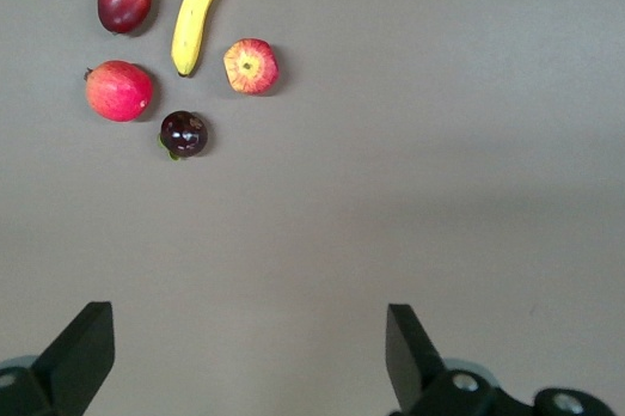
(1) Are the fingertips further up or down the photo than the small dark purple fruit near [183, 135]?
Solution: In the photo, the fingertips appear further down.
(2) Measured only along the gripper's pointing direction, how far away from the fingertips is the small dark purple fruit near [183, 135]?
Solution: Projected onto the approach axis, the distance from the fingertips to the small dark purple fruit near [183, 135] comes to 16.7 inches.
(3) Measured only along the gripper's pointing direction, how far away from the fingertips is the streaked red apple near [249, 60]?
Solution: Projected onto the approach axis, the distance from the fingertips to the streaked red apple near [249, 60] comes to 15.9 inches.
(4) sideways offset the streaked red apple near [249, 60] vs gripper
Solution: Compared with the fingertips, the streaked red apple near [249, 60] sits off to the side by 1.0 inches to the left.
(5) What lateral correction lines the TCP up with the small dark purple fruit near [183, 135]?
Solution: Relative to the jaws, the side-to-side position of the small dark purple fruit near [183, 135] is 4.3 inches to the left.
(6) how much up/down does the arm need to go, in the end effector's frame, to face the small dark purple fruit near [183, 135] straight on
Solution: Looking through the wrist camera, the vertical separation between the gripper's forward line and the small dark purple fruit near [183, 135] is 1.8 inches up.
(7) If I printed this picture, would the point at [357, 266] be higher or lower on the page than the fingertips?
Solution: In the picture, the point at [357, 266] appears higher than the fingertips.
